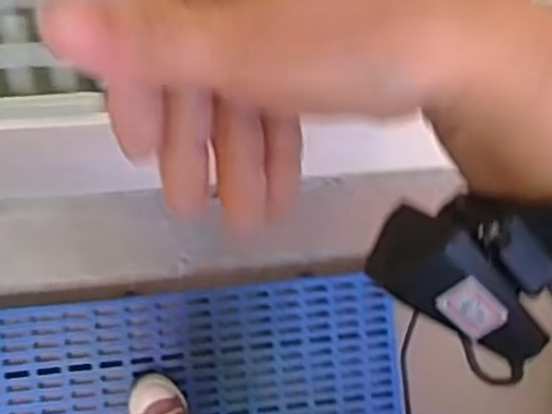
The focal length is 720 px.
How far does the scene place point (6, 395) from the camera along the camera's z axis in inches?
46.11

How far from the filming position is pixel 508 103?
0.676 ft

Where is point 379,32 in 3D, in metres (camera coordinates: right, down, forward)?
(0.025, -0.043, 0.189)

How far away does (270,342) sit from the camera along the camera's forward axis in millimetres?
1283

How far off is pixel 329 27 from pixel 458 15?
0.111ft

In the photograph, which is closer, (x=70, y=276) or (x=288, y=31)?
(x=288, y=31)

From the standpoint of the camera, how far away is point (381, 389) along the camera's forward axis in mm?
1318

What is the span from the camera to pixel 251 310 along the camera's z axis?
127.6 centimetres

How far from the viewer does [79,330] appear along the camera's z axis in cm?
121.3

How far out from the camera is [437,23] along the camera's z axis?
0.630ft

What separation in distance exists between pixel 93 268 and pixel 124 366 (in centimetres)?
18.5

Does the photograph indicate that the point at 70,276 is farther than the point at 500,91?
Yes

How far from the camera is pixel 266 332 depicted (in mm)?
1282

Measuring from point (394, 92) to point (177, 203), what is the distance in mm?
78

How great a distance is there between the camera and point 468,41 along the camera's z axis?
0.643 feet

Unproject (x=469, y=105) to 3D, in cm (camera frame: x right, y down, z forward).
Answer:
(5.3, -2.7, 20.9)

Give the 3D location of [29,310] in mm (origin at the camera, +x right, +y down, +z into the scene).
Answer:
(-428, 180, 1217)

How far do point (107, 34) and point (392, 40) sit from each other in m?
0.071

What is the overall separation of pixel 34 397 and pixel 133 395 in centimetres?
16.9
